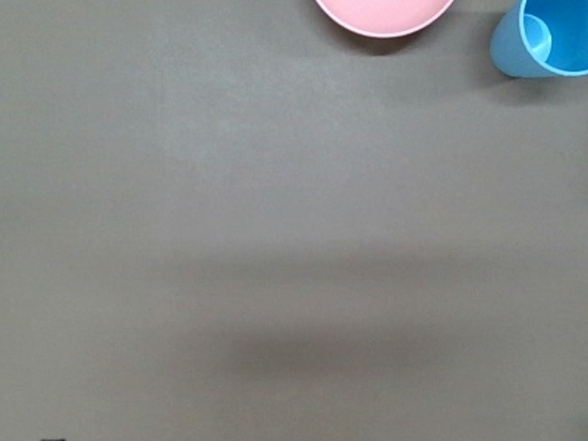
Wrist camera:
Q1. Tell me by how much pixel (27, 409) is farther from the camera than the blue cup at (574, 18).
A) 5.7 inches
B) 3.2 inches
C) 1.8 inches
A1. B

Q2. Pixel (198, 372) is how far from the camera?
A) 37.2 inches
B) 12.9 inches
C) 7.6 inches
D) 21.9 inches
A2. D

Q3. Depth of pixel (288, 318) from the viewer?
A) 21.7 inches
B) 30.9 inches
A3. A

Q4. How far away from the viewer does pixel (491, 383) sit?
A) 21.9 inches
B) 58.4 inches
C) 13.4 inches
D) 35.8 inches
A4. A

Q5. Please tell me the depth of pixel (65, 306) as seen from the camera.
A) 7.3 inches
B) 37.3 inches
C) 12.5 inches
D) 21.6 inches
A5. D

